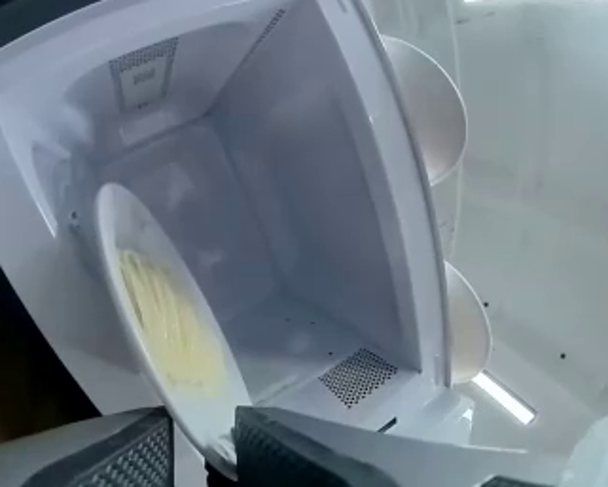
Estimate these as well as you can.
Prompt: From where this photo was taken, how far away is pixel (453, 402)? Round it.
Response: 23 cm.

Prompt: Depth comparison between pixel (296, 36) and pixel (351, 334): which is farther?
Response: Pixel (351, 334).

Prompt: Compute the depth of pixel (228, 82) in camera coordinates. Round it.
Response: 25 cm.

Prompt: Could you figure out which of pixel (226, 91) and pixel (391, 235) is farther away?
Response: Pixel (226, 91).

